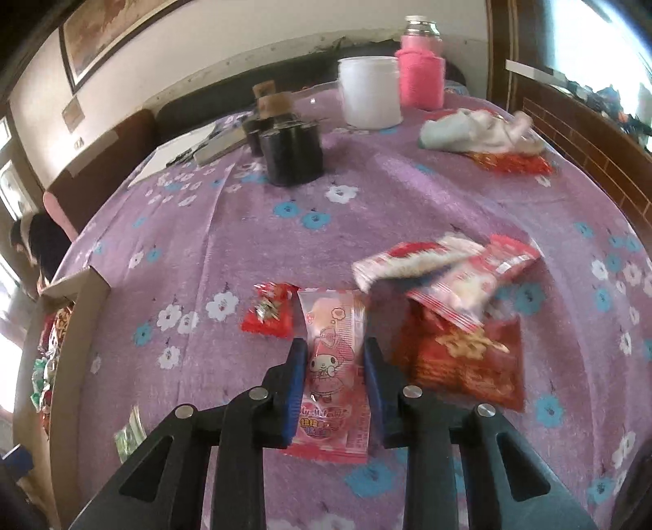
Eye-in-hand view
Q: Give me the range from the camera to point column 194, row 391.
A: The image puts point column 194, row 391 at a depth of 12.5 centimetres.
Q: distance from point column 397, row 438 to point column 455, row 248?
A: The direct distance between point column 397, row 438 and point column 455, row 248 works out to 11.1 centimetres.
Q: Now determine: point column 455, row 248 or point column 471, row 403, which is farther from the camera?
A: Of point column 455, row 248 and point column 471, row 403, the one sitting further away is point column 455, row 248.
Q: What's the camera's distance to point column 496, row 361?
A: Point column 496, row 361 sits 9.5 centimetres from the camera.
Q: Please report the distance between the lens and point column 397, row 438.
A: Point column 397, row 438 is at a depth of 6.6 centimetres.
